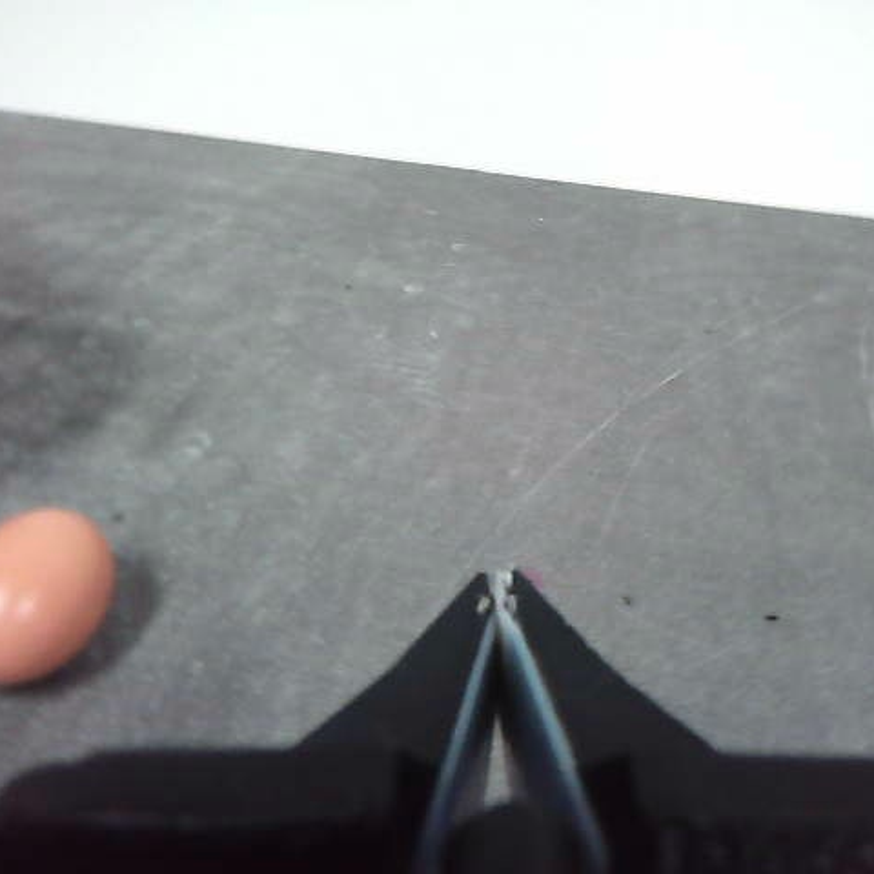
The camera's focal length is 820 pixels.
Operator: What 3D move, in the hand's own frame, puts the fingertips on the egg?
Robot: Left 135 mm, then down 57 mm, then forward 90 mm
